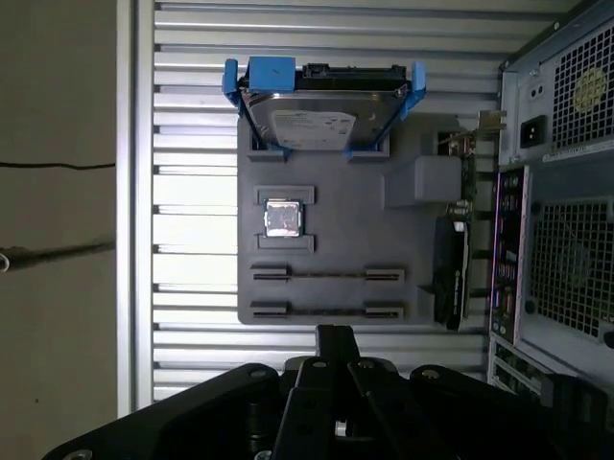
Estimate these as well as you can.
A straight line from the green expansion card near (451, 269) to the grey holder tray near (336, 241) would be 11.2 cm long.
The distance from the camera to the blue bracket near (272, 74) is 21.5 cm.
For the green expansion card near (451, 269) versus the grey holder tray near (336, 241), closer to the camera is the green expansion card.
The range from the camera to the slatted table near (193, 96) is 37.1 cm.
